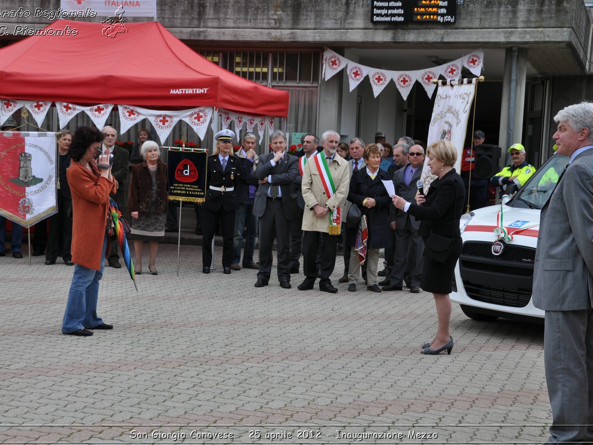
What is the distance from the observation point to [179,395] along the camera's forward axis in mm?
5298

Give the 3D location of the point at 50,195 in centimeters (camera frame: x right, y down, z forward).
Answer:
(-395, -43, 1147)

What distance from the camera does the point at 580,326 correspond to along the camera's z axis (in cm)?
438

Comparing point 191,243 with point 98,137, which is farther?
point 191,243

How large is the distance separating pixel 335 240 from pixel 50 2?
10.1m

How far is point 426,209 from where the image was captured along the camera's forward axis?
6588 millimetres

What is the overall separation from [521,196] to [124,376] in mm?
5048

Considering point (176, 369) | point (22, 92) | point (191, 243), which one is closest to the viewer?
point (176, 369)

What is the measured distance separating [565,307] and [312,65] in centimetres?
1298

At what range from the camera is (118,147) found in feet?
38.0

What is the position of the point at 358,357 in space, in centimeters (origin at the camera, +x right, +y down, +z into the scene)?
(57, 124, 665)

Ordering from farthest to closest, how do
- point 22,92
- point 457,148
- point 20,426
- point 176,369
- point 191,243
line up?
1. point 191,243
2. point 22,92
3. point 457,148
4. point 176,369
5. point 20,426

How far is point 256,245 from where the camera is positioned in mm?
14262

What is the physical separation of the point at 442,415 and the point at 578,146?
6.78 ft

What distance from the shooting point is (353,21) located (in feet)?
50.3

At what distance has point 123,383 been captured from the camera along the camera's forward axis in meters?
5.54

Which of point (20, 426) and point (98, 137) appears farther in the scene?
point (98, 137)

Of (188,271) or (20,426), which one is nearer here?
(20,426)

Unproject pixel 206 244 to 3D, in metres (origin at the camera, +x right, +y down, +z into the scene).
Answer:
(-1.42, 0.34, 11.36)

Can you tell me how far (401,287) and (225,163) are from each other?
3350mm

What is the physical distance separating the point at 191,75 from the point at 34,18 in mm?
6286

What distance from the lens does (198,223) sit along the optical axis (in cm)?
1494

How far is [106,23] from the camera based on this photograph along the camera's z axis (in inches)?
547
